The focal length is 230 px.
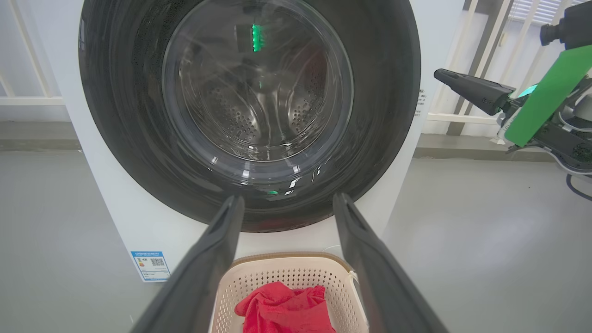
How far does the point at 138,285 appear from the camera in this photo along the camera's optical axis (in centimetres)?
52.3

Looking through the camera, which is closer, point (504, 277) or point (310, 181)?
point (310, 181)

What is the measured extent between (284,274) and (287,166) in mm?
281

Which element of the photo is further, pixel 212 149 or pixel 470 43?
pixel 470 43

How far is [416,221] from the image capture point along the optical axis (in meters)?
0.93

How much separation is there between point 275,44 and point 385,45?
17.4 cm

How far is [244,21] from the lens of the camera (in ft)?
1.10

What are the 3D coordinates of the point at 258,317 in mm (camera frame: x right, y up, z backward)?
(-80, -298, -465)

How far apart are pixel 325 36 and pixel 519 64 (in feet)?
4.89

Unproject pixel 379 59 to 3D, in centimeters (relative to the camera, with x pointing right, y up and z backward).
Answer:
(13.3, 18.8, -35.3)

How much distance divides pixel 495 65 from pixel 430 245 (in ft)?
3.64

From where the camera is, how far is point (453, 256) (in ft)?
2.57

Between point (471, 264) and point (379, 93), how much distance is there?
2.503ft

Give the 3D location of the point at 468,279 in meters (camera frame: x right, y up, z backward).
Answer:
(0.562, -0.337, -0.707)

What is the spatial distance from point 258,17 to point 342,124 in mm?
221

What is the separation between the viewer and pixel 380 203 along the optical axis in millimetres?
494

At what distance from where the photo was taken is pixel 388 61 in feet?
1.15

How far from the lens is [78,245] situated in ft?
1.89

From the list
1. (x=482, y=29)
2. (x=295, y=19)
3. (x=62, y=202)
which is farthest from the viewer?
(x=482, y=29)

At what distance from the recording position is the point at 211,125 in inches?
16.47

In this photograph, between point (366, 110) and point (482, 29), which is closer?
point (366, 110)

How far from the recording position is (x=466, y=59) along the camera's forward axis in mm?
1165

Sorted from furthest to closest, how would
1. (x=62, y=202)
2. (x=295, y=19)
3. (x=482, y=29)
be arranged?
(x=482, y=29), (x=62, y=202), (x=295, y=19)
